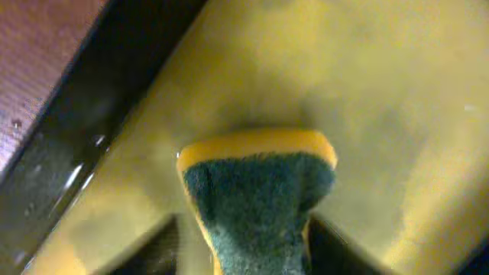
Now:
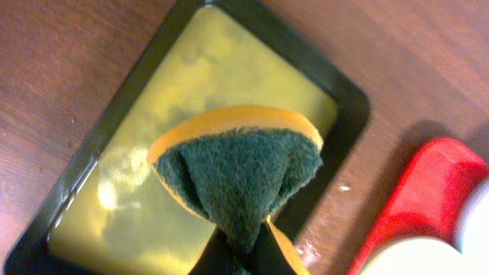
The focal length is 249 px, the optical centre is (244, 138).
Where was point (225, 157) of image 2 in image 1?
moved
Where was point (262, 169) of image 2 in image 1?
moved
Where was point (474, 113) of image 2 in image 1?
out of view
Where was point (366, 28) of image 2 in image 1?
out of view
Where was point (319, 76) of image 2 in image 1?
out of view
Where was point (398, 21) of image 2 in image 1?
out of view
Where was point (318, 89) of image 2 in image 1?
out of view
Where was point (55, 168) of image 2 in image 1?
out of view
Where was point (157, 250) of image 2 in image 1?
out of view
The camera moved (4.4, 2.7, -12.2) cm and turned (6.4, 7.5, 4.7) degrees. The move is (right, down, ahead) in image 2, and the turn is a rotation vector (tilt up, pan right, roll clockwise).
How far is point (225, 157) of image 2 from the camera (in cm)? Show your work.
Same point in image 1: it moved, so can't triangulate
Depth ≈ 7.0 cm
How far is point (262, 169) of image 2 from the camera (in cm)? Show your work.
Same point in image 1: it moved, so can't triangulate
Depth ≈ 7.0 cm
